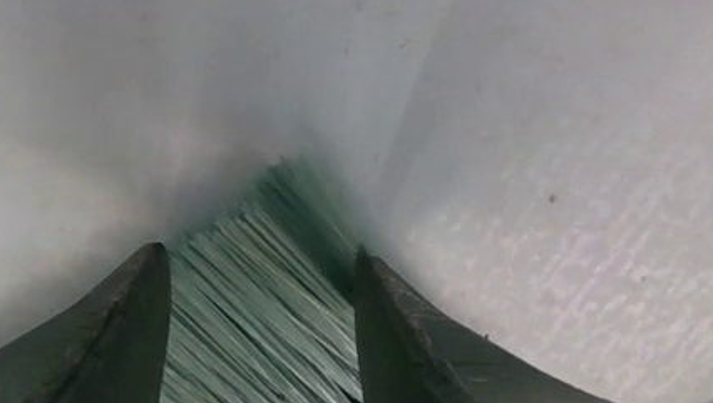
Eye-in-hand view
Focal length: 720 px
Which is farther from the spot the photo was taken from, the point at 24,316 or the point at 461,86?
The point at 24,316.

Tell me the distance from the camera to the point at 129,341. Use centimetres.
11.6 centimeters.

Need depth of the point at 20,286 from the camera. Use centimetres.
16.6 centimeters.

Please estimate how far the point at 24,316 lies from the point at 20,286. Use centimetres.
1.0 centimeters.

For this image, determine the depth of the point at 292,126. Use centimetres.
14.2 centimeters.

